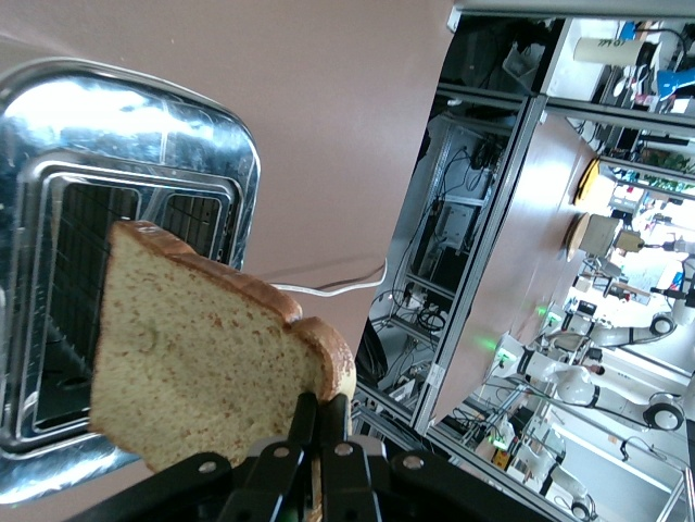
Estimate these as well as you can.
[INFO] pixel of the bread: (205, 359)
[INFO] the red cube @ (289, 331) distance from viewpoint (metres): Red cube not found
